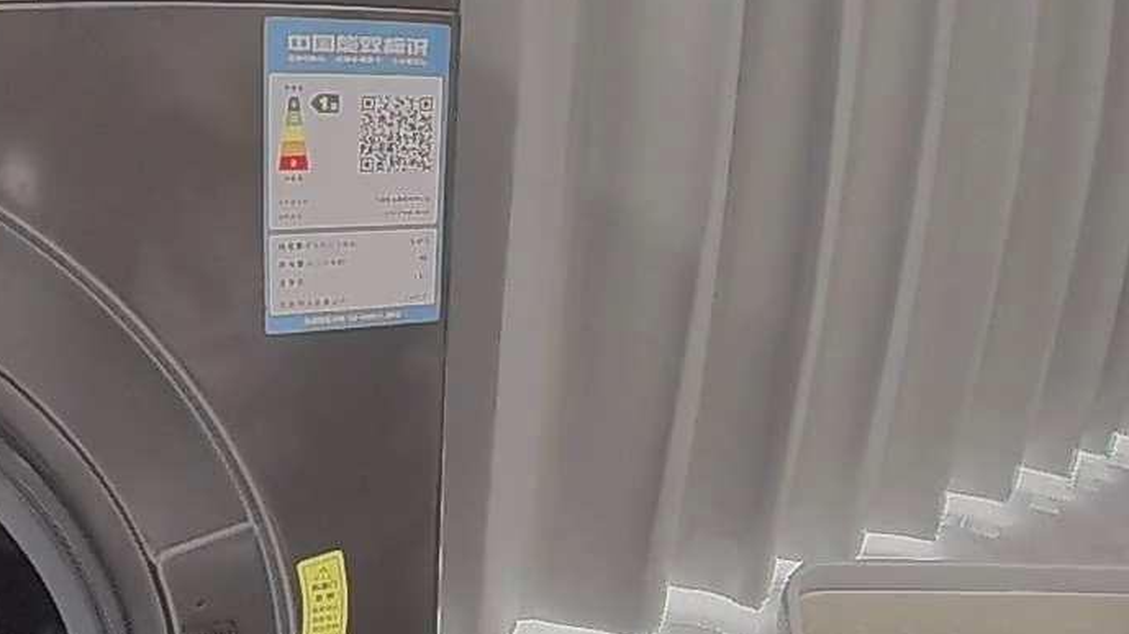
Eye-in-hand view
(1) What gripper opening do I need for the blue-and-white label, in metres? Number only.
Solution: 0.065
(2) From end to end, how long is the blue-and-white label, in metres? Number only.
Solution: 0.110
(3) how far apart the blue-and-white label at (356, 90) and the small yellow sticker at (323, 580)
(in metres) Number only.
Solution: 0.194
